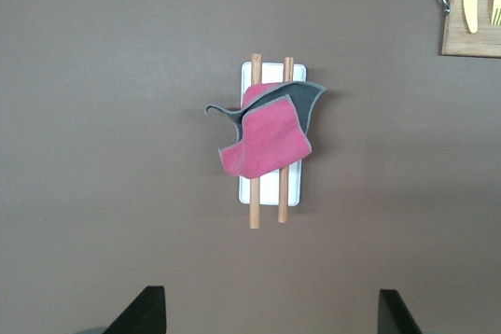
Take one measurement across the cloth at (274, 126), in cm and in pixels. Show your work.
Actual span: about 11.8 cm
Edge pixels: (261, 84), (286, 165)
Apparent span = sqrt((286 - 261)^2 + (165 - 84)^2) = 85 px
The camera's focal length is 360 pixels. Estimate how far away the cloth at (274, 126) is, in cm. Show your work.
Depth = focal length * actual span / apparent span = 360 * 11.8 / 85 = 50.0 cm
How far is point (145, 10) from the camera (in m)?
0.58
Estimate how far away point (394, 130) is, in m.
0.62
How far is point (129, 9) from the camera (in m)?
0.58
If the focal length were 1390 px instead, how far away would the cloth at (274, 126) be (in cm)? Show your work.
Depth = focal length * actual span / apparent span = 1390 * 11.8 / 85 = 193.0 cm
